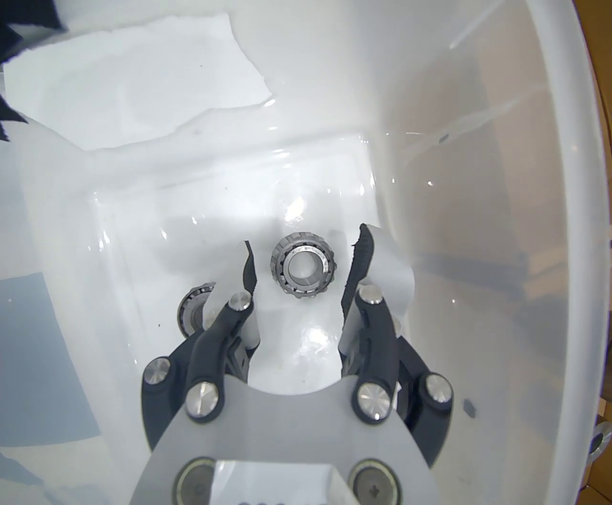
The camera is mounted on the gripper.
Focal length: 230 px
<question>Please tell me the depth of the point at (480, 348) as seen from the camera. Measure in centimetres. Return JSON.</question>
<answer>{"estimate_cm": 9.1}</answer>
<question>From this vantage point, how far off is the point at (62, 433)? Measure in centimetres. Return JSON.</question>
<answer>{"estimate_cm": 13.9}</answer>
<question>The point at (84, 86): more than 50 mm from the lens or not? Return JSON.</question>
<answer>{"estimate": true}</answer>
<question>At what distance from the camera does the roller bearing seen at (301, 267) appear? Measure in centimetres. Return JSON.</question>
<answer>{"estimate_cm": 13.4}</answer>
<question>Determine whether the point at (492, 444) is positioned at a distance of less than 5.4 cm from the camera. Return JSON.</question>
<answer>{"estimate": false}</answer>
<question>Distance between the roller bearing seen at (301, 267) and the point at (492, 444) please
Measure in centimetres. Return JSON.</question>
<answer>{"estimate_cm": 12.2}</answer>
